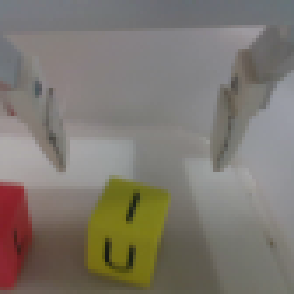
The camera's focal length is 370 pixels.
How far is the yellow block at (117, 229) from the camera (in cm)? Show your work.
True span ~ 3.5 cm
Edges: (89, 223), (160, 239)
Apparent span = sqrt((160 - 89)**2 + (239 - 223)**2) = 73 px
Depth = focal length * true span / apparent span = 370 * 3.5 / 73 = 17.7 cm
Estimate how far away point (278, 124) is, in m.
0.262
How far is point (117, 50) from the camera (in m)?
0.274
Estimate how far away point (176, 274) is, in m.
0.202
